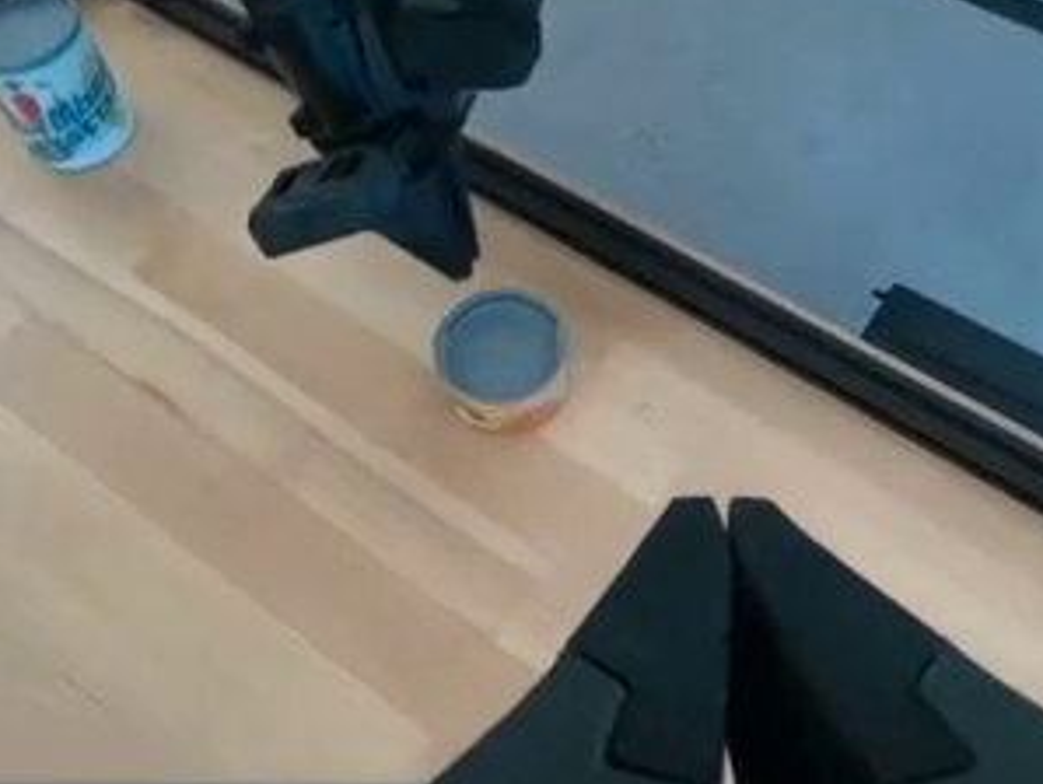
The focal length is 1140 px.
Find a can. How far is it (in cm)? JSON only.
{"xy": [26, 43], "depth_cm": 60.3}
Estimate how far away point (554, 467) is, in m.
0.552
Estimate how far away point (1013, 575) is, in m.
0.519
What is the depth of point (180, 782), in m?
0.482
